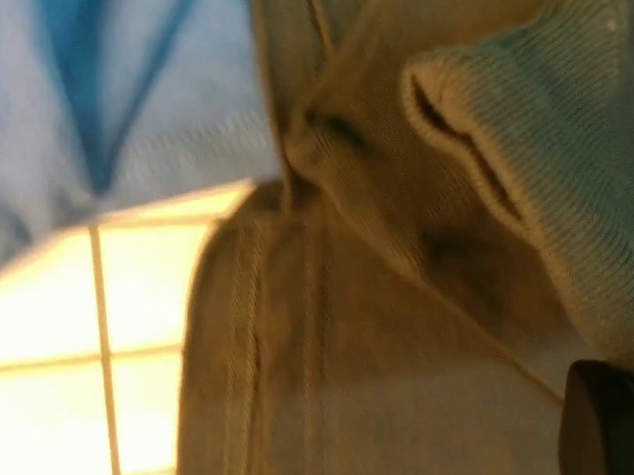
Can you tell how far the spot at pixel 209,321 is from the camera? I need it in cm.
21.2 cm

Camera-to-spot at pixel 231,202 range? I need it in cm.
20.7 cm

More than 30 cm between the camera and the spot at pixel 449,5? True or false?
False

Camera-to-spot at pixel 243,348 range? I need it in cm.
21.3 cm

